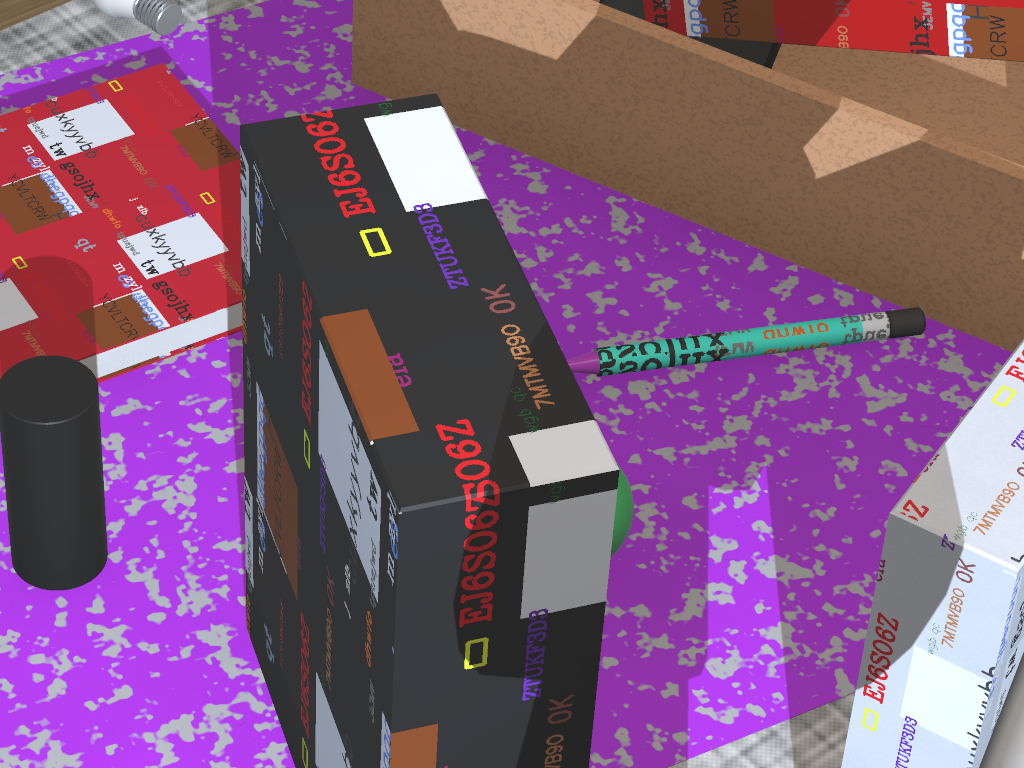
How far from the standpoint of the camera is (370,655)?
0.82 meters

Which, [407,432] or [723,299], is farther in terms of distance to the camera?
[723,299]

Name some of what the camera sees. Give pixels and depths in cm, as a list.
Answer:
- cylinder (53,472): 96.8 cm
- pen (750,342): 109.5 cm

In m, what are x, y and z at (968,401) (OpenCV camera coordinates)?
(0.159, 0.006, 1.091)

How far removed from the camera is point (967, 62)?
122.7 cm

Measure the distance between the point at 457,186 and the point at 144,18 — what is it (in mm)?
399

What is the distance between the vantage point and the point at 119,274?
1.09 m

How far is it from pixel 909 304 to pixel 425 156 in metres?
0.32

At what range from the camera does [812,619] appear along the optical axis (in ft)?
3.32

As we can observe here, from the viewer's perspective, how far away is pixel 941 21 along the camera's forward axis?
1.15 meters

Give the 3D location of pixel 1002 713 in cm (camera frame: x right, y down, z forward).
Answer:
(7.9, 5.3, 50.4)

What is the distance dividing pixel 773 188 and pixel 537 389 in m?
0.36

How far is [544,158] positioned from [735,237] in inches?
3.18

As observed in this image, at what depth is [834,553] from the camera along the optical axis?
40.72 inches

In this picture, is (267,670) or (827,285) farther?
(827,285)

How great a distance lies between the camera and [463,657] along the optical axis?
2.613 feet

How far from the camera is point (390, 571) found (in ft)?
2.54

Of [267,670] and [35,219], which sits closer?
[267,670]
